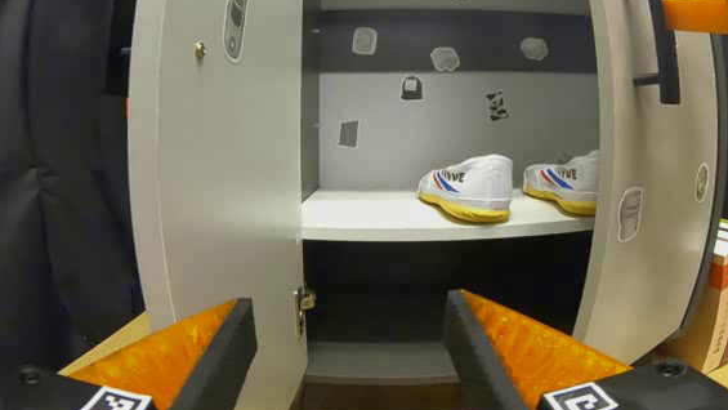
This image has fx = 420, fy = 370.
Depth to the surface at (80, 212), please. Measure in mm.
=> 800
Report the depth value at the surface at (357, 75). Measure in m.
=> 0.644
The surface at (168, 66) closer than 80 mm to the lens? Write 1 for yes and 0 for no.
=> 0
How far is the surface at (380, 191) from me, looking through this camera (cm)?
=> 67.3
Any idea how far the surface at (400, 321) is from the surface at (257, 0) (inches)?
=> 22.4
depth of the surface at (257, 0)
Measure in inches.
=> 9.4
